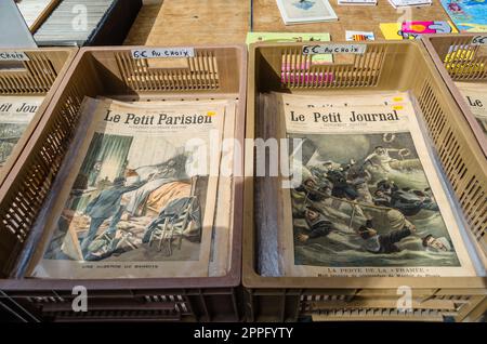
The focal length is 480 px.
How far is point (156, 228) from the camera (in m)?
0.855
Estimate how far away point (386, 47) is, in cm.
100.3
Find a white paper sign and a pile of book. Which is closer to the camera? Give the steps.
White paper sign: at (334, 49), depth ≈ 99.9 cm
Pile of book: at (354, 189), depth ≈ 90.1 cm
Compare the depths: 90.1 < 99.9
Closer to the camera: pile of book
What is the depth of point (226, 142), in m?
0.974
